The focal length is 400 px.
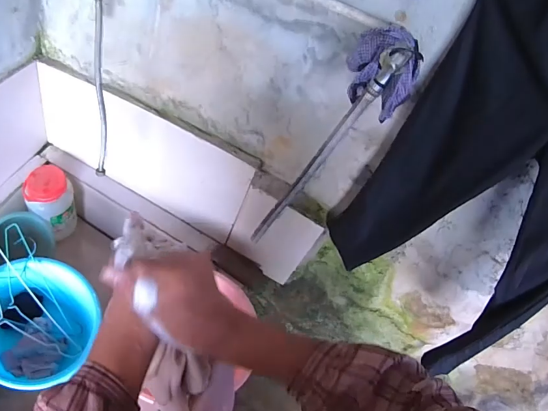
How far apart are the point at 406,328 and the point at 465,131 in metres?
0.717

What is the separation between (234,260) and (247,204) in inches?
10.29

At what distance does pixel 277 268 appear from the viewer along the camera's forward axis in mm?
1277

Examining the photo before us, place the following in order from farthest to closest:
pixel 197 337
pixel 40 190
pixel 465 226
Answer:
pixel 40 190 > pixel 465 226 > pixel 197 337

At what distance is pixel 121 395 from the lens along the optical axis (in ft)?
1.029

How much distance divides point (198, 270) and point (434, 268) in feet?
2.794

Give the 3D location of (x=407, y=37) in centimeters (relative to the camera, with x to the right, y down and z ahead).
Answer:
(25.0, -29.8, 64.6)

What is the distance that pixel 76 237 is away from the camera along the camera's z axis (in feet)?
4.625

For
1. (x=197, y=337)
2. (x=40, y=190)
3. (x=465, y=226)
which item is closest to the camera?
(x=197, y=337)

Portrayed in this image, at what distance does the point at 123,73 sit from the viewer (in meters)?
1.041

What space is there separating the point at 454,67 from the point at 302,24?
0.324m

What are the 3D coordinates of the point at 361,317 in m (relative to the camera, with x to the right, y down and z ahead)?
(0.297, 0.353, 1.263)

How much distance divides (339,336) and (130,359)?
3.775 feet

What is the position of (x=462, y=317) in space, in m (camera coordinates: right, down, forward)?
(0.560, 0.295, 1.038)

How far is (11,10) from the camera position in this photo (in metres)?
0.900

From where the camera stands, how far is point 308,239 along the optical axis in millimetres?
1124

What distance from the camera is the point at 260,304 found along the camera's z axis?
1.501m

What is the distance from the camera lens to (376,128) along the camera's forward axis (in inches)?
34.17

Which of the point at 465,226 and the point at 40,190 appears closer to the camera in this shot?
the point at 465,226

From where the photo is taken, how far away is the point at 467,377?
1165 mm

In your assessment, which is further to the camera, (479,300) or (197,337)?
(479,300)

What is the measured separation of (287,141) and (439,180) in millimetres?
403
